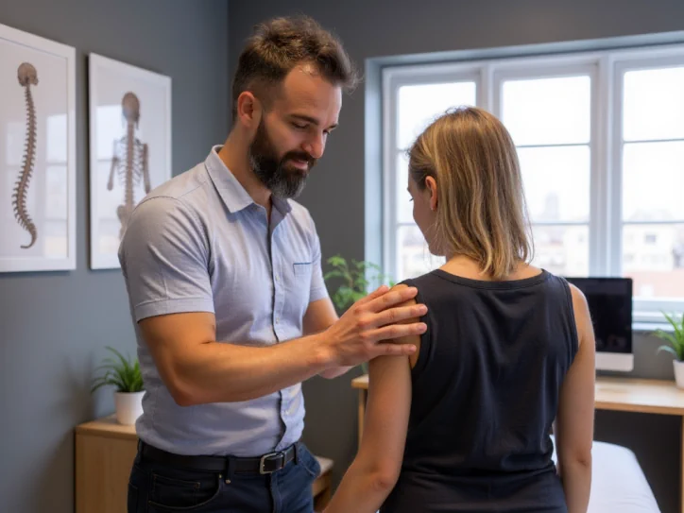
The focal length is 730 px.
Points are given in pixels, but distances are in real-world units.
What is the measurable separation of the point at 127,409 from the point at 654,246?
2.51 meters

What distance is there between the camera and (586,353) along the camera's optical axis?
124cm

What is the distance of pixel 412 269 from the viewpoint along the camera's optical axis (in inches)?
154

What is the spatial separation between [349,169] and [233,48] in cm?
90

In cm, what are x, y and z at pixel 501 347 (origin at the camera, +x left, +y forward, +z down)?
(-25, 116, 14)

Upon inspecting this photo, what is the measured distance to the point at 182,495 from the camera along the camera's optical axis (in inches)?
56.5

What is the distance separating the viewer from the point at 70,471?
2775 millimetres

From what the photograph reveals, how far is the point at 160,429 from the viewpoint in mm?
1469

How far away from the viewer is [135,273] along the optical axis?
137 centimetres

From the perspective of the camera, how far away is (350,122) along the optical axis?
3.70 m

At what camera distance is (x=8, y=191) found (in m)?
2.44

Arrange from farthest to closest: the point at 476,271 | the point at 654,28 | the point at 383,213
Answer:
the point at 383,213
the point at 654,28
the point at 476,271

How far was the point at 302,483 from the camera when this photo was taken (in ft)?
5.25

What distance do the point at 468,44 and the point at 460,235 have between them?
2.51 metres

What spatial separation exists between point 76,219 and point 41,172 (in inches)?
10.2

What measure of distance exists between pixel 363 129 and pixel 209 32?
3.01ft

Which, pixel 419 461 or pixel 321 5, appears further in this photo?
pixel 321 5

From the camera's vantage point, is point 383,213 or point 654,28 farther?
point 383,213

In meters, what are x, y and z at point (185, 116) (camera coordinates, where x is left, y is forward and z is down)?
(0.74, 3.48, -0.66)

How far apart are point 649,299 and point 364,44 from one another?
1.87 metres

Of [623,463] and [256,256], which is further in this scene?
[623,463]

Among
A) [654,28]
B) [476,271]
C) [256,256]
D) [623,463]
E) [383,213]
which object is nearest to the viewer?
[476,271]

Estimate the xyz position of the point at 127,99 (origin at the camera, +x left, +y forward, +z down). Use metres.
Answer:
(0.88, 3.00, -0.64)
